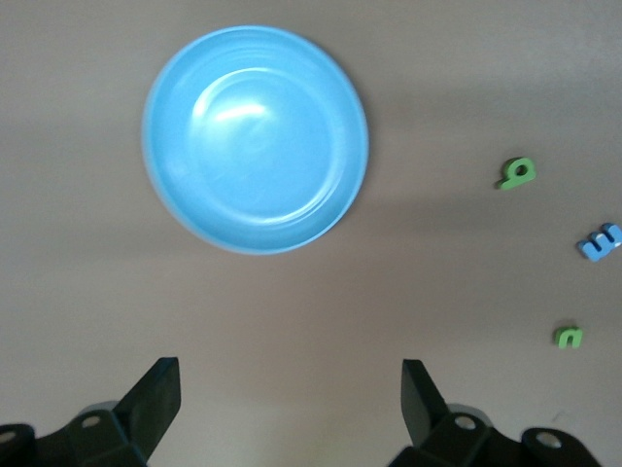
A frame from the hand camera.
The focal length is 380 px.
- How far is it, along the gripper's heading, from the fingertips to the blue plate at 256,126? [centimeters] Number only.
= 19.7
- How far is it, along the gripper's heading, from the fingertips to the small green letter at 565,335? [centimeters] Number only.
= 24.4
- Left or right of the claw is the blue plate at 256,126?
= left
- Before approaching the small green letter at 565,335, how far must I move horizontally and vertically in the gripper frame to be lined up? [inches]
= 11.3 right; 2.6 down
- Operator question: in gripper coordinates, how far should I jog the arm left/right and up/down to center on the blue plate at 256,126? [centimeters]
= 4.4 left; 14.8 up
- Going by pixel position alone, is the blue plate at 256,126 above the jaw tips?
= yes
